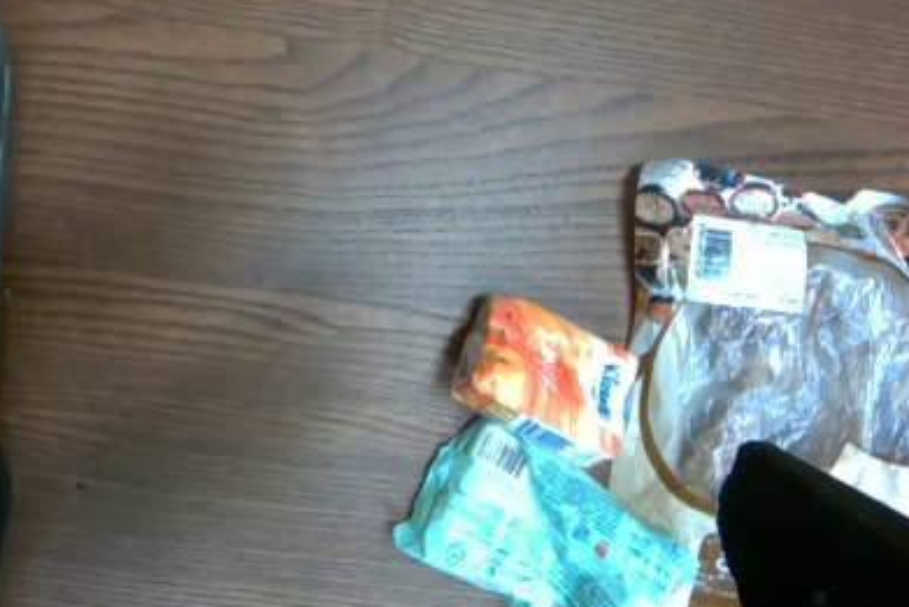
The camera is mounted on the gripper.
[request] How far is it from the fingertips to the teal packet at pixel (519, 526)?
[reply] approx. 10.8 in
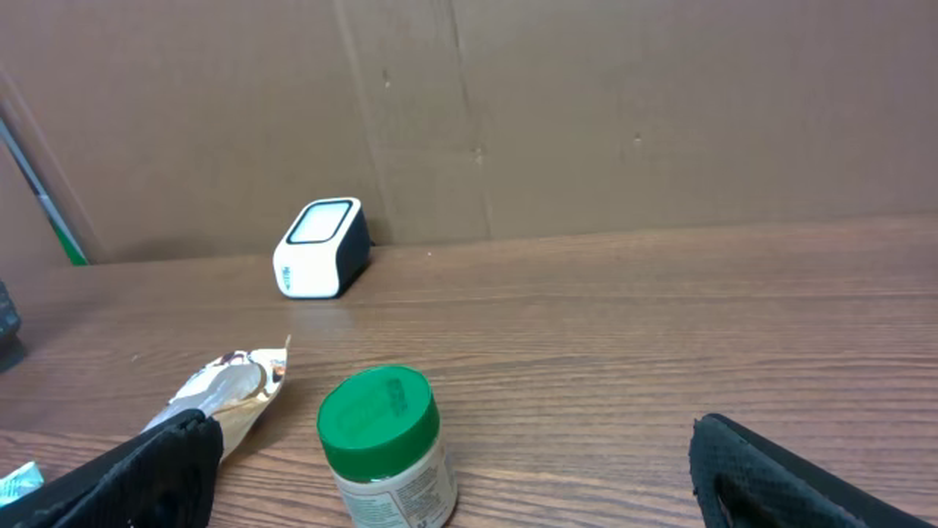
[request] How far is it from the fingertips to the jar at pixel (378, 415)?
[reply] approx. 6.9 in
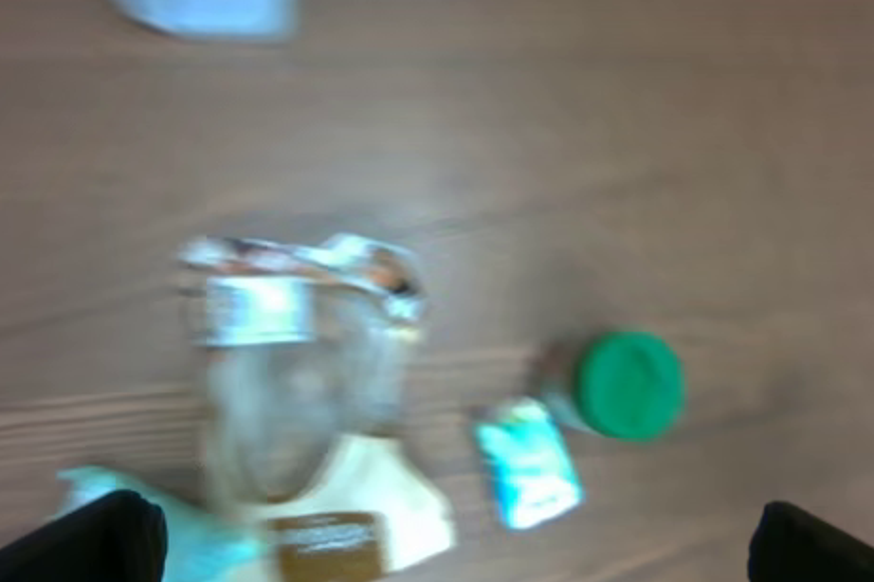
[request] How far is it from the fingertips to the teal packet at pixel (539, 491)?
[reply] approx. 12.9 in
